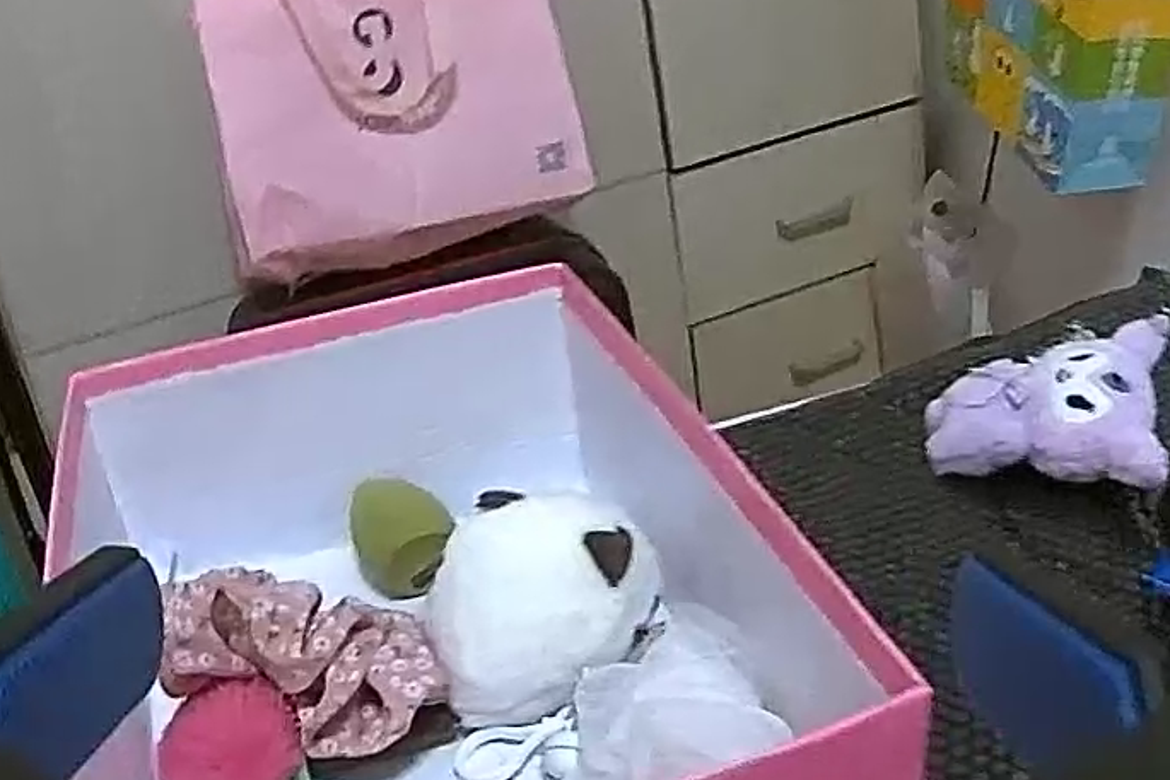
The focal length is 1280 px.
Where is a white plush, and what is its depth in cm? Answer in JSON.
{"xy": [544, 611], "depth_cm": 39.3}
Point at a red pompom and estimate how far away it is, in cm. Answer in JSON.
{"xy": [224, 748], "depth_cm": 36.7}
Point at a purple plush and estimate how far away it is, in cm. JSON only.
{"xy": [1047, 407], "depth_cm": 49.4}
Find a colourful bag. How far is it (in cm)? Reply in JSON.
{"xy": [1064, 48], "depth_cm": 101.4}
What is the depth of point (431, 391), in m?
0.512
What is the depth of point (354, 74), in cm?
109.3
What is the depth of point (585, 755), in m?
0.358
